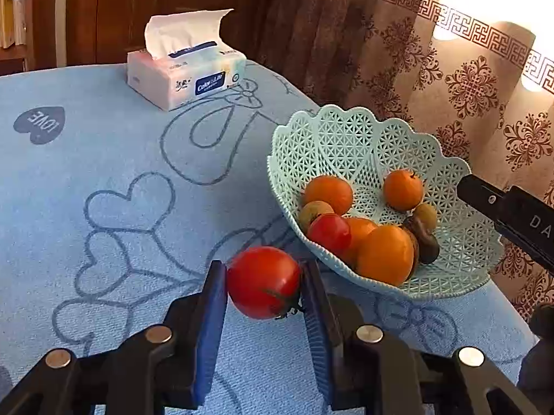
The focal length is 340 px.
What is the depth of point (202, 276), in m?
0.220
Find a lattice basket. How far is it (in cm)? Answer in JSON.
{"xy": [354, 147], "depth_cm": 34.2}
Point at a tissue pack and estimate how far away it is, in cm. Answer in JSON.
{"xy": [173, 75], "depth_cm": 34.7}
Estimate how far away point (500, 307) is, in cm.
23.7
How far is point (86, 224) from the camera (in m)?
0.228
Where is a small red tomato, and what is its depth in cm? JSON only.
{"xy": [262, 276], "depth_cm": 11.1}
